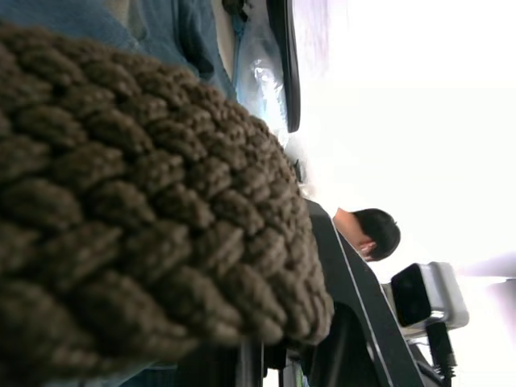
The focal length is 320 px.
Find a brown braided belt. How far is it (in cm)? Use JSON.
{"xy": [156, 237], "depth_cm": 5.2}
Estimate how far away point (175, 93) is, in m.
0.062
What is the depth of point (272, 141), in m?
0.072
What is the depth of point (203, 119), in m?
0.063
